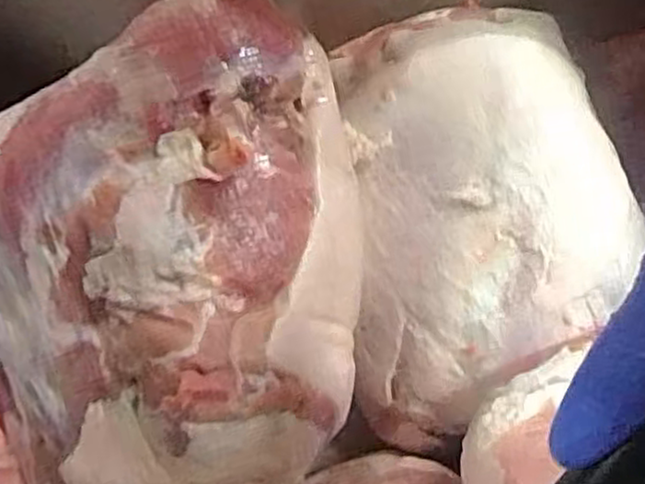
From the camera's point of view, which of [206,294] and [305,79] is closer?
[206,294]

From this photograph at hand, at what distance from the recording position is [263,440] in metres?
0.350

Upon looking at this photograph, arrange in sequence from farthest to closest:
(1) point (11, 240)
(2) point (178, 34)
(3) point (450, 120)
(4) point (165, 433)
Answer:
1. (3) point (450, 120)
2. (1) point (11, 240)
3. (2) point (178, 34)
4. (4) point (165, 433)

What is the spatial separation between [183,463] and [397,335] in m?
0.173

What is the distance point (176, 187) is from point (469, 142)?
20.0 cm

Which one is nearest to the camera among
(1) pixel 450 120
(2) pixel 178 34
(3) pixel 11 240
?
(2) pixel 178 34

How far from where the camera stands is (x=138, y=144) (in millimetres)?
386

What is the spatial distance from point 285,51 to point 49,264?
169 mm

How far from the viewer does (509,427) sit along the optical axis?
1.308ft

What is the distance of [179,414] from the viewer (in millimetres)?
348

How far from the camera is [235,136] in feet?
1.172

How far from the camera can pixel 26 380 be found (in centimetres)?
47.3

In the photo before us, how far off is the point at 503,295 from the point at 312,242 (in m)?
0.142

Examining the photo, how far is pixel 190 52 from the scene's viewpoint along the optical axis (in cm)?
39.5

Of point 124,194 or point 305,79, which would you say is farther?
point 305,79

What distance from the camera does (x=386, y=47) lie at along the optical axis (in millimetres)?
550

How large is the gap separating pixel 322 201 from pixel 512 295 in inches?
5.61

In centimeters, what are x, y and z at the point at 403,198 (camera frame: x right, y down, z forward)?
(5.5, -2.9, 48.4)

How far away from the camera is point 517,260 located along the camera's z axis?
45.1cm

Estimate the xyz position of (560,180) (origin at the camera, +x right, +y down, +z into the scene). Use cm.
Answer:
(15.4, -4.0, 45.6)

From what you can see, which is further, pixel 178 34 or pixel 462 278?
pixel 462 278

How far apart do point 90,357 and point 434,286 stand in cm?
20.2

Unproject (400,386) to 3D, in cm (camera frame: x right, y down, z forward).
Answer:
(5.4, 9.9, 49.3)
